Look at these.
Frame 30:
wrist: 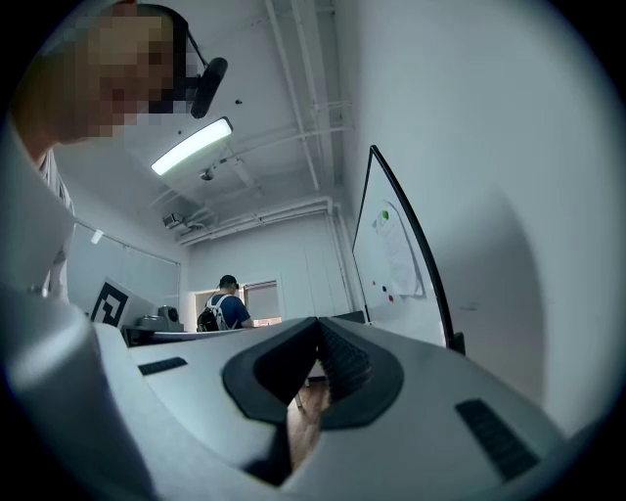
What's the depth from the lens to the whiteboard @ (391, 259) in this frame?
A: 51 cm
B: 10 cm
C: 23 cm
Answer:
A
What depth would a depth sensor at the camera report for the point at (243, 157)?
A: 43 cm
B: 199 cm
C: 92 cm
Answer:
B
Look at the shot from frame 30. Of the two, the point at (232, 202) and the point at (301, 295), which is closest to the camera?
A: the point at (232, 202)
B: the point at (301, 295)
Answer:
B
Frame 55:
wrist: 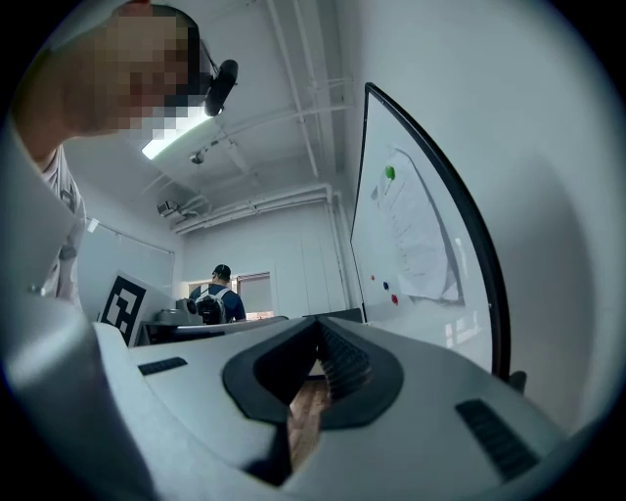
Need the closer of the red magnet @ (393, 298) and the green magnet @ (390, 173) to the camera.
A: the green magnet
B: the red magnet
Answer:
A
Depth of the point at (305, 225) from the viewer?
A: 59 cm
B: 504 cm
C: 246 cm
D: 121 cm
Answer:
C
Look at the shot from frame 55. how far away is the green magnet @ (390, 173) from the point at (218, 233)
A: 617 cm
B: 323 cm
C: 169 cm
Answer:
B
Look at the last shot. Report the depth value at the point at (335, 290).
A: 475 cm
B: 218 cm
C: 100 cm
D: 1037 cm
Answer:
B
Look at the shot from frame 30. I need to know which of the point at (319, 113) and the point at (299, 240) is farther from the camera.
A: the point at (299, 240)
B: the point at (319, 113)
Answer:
A
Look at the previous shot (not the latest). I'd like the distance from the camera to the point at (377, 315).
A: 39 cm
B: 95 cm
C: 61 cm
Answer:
B
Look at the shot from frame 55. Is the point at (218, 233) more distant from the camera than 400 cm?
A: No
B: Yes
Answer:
A
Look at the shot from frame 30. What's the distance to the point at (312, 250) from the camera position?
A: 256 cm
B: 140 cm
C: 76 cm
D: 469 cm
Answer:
A
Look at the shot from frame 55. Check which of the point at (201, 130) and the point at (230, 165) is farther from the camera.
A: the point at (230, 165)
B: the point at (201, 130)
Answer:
A
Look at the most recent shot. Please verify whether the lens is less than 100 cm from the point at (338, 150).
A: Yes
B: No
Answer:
B
